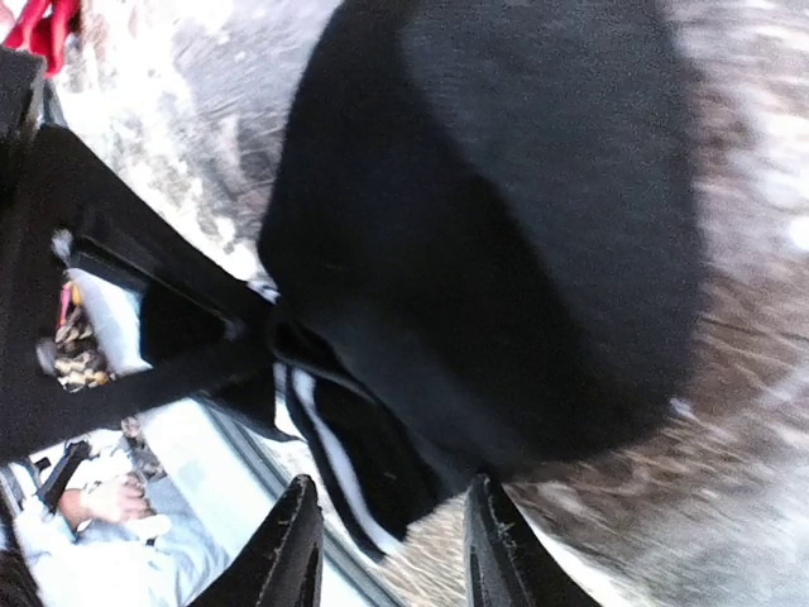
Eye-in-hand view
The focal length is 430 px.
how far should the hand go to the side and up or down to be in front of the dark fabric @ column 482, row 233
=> 0.014 m to the right / 0.068 m up.
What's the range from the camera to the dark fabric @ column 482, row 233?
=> 0.068 m.
